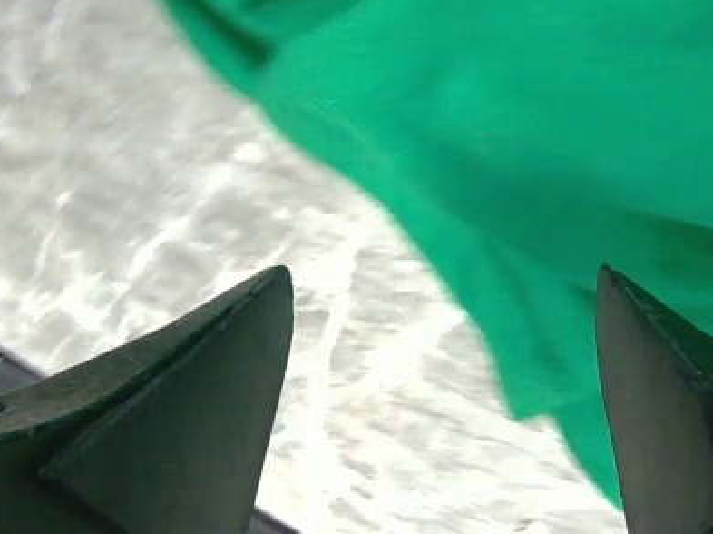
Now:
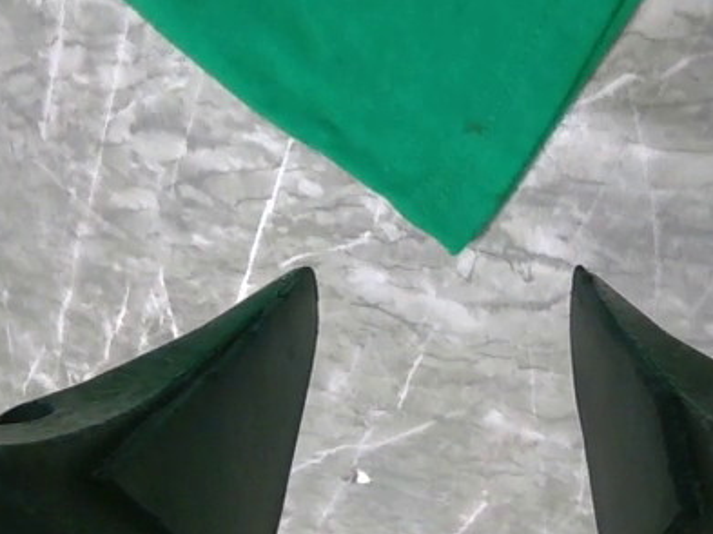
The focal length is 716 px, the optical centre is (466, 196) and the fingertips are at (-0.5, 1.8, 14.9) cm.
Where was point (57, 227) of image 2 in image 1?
[201, 139]
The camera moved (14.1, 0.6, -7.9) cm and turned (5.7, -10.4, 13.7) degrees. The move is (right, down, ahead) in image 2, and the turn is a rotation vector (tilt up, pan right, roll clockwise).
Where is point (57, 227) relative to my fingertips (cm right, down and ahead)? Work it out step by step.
Same point in image 1: (201, 139)
Lens distortion: small
With the camera's turn undone = (201, 139) rotated by (-5.7, 10.4, -13.7) degrees = (342, 257)
Shift in x = 342 - 57 = 285 px
Pixels from centre = 342 - 466 = -124 px
Depth = (focal length · move right - pixels from centre · move ahead) / shift = (716 · 14.1 - (-124) · (-7.9)) / 285 = (10095.6 - 979.6) / 285 = 9116 / 285 = 32.0 cm
Right of the camera ≈ -18.5 cm
Down from the camera ≈ 1.4 cm
Offset = (right, down, depth) - fingertips = (-18.5, 1.4, 32.0) - (-0.5, 1.8, 14.9) = (-18.0, -0.4, 17.1) cm
Between the fingers? no
